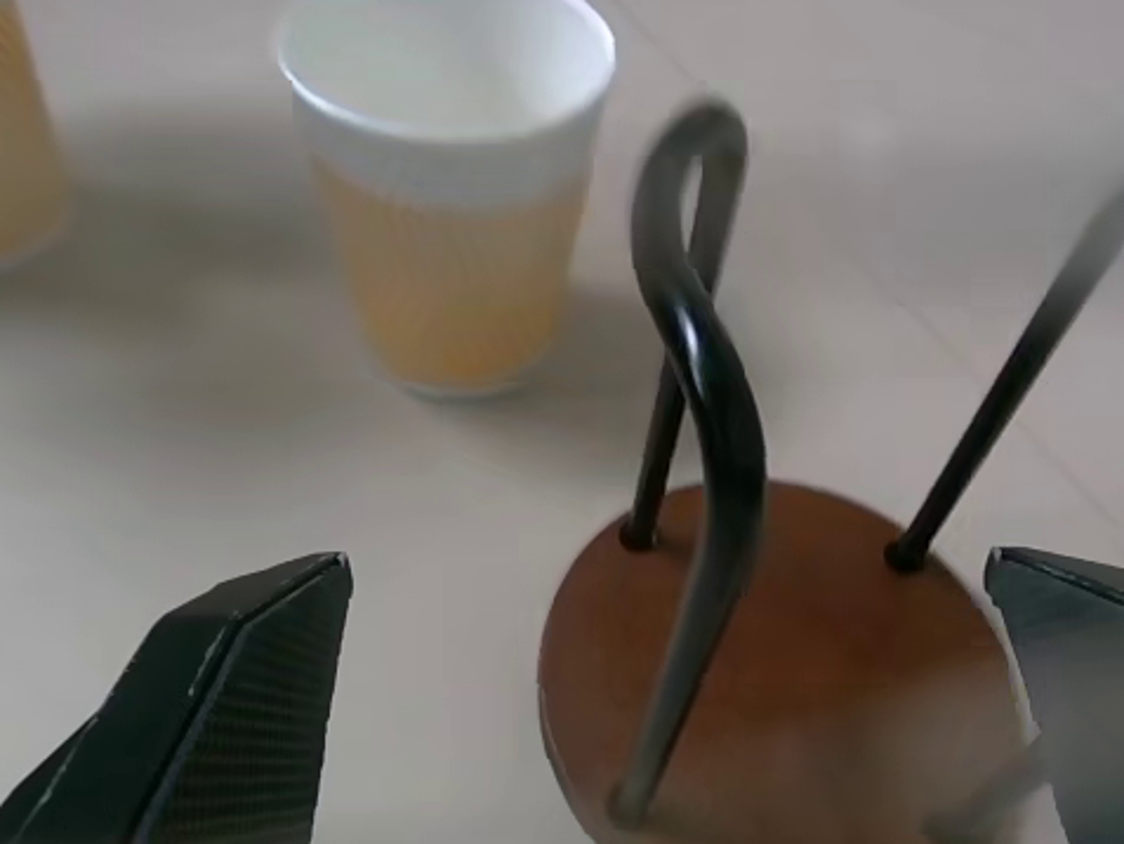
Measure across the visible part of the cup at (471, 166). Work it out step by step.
True span ≈ 6.4 cm
Edges: (329, 205), (595, 132)
Span in the image = sqrt((595 - 329)^2 + (205 - 132)^2) = 276 px
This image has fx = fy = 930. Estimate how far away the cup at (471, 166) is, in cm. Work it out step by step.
Depth = focal length * true span / span in the image = 930 * 6.4 / 276 = 21.6 cm
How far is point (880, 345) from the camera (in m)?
0.282
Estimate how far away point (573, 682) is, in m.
0.206
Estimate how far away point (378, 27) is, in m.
0.224
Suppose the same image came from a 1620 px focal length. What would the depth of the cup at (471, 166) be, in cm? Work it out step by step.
Depth = focal length * true span / span in the image = 1620 * 6.4 / 276 = 37.6 cm
